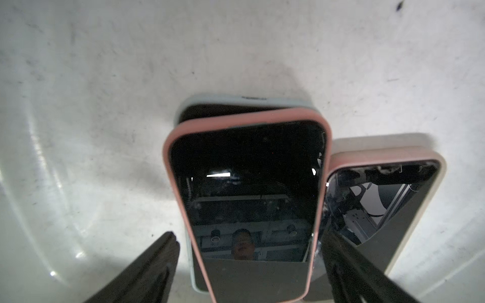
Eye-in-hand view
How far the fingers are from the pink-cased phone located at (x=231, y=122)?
Around 6.6 cm to the pink-cased phone located at (x=231, y=122).

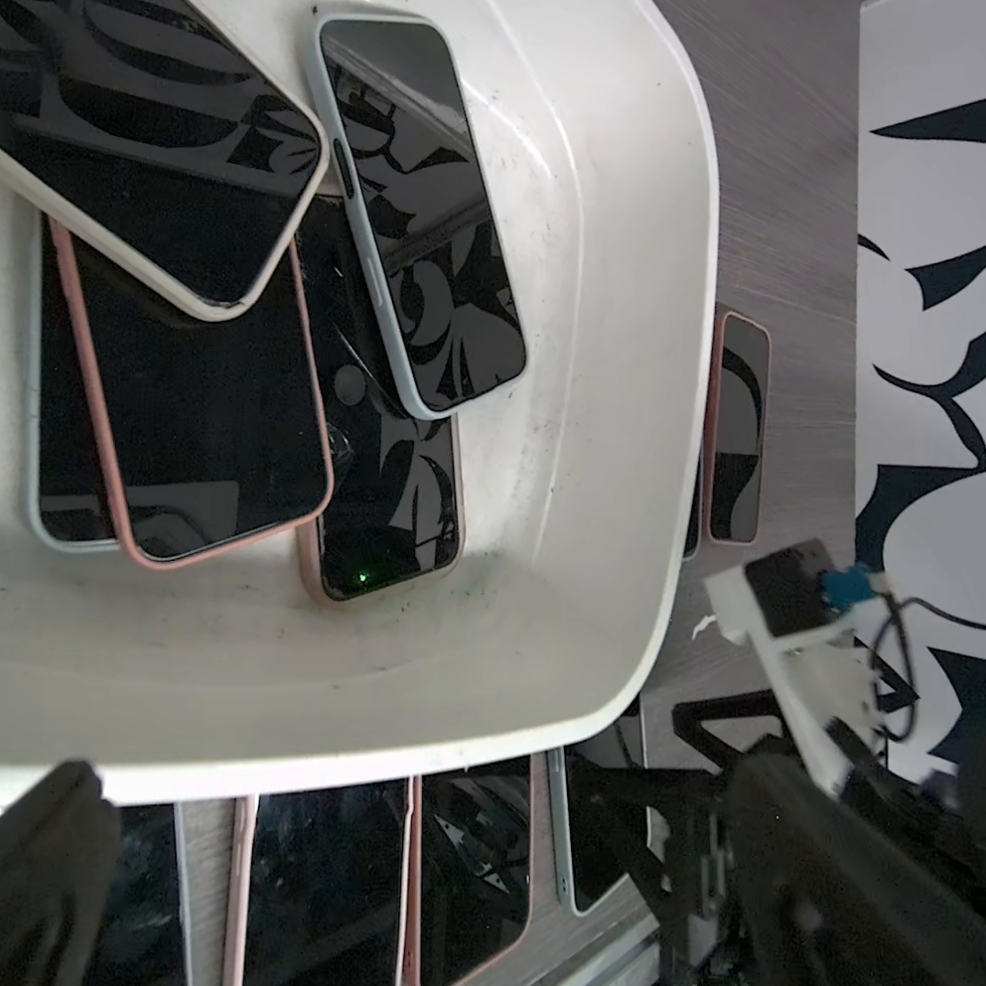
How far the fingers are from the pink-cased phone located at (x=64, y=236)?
Around 16.6 cm to the pink-cased phone located at (x=64, y=236).

